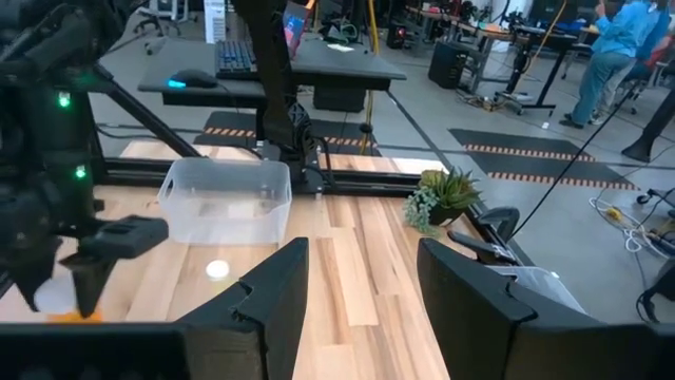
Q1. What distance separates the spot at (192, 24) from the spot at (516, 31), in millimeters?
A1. about 4128mm

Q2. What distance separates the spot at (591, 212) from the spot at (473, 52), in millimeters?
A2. about 3033mm

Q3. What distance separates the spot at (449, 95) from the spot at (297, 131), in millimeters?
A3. about 4621mm

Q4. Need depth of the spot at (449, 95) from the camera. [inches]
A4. about 187.0in

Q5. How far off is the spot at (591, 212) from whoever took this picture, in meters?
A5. about 2.619m

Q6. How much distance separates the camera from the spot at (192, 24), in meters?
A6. about 4.220m

